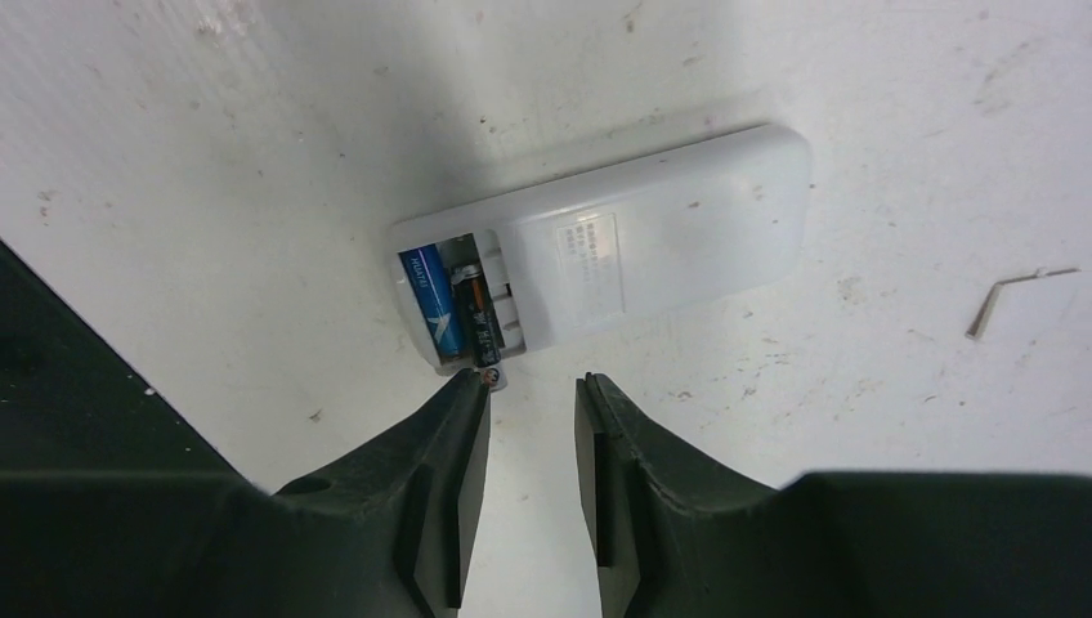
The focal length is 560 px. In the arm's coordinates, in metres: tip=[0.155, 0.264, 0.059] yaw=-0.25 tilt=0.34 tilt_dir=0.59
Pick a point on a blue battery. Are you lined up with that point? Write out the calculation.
Blue battery: pixel (423, 263)
Where the gripper would land: (508, 310)
Error right in the image: about -0.023 m
Error up in the image: about 0.019 m
Image right, in the arm's axes = (cos(yaw), sin(yaw)) = (cos(-0.25), sin(-0.25)) = (0.969, -0.247)
Image up, in the arm's axes = (-sin(yaw), cos(yaw)) = (0.247, 0.969)
Move = error right * image right + error up * image up = -0.023 * (0.969, -0.247) + 0.019 * (0.247, 0.969) = (-0.018, 0.024) m
Target = tip + move = (0.155, 0.264) + (-0.018, 0.024) = (0.137, 0.288) m
Distance to move = sqrt((-0.018)^2 + 0.024^2) = 0.030 m
Lined up (within 0.02 m)? 0.030 >= 0.02, so no
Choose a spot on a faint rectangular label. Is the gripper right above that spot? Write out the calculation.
Faint rectangular label: pixel (585, 238)
Where the gripper would land: (508, 310)
Error right in the image: about 0.023 m
Error up in the image: about 0.022 m
Image right, in the arm's axes = (cos(yaw), sin(yaw)) = (cos(-0.25), sin(-0.25)) = (0.969, -0.247)
Image up, in the arm's axes = (-sin(yaw), cos(yaw)) = (0.247, 0.969)
Move = error right * image right + error up * image up = 0.023 * (0.969, -0.247) + 0.022 * (0.247, 0.969) = (0.028, 0.016) m
Target = tip + move = (0.155, 0.264) + (0.028, 0.016) = (0.183, 0.280) m
Distance to move = sqrt(0.028^2 + 0.016^2) = 0.032 m
Lined up (within 0.02 m)? 0.032 >= 0.02, so no
